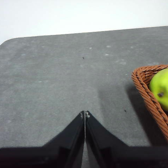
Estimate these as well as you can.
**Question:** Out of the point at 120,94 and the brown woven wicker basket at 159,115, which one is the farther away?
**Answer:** The point at 120,94

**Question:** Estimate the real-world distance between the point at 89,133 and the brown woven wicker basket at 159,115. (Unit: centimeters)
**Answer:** 13.0 cm

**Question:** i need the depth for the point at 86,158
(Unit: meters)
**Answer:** 0.225 m

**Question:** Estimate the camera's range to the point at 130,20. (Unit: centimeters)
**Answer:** 70.2 cm

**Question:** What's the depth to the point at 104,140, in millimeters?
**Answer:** 84 mm

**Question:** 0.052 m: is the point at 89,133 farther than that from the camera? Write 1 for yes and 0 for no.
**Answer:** 1

